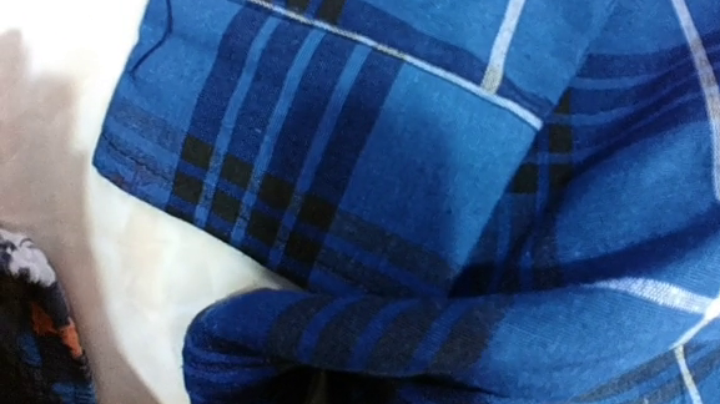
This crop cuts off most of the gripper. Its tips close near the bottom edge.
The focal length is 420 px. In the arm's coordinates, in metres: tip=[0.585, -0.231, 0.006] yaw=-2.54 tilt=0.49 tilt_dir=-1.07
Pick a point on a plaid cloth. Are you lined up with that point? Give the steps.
Plaid cloth: at (489, 109)
Where the gripper would land: (397, 387)
Error right in the image ≈ 0.019 m
Error up in the image ≈ 0.065 m
Image right, in the arm's axes = (cos(yaw), sin(yaw)) = (cos(-2.54), sin(-2.54)) = (-0.824, -0.566)
Image up, in the arm's axes = (-sin(yaw), cos(yaw)) = (0.566, -0.824)
Move = error right × image right + error up × image up = 0.019 × (-0.824, -0.566) + 0.065 × (0.566, -0.824) = (0.021, -0.064) m
Target = tip + move = (0.585, -0.231) + (0.021, -0.064) = (0.606, -0.295) m
Length of the move = √(0.021² + (-0.064)²) = 0.067 m
Lined up (within 0.02 m)? 0.067 ≥ 0.02, so no
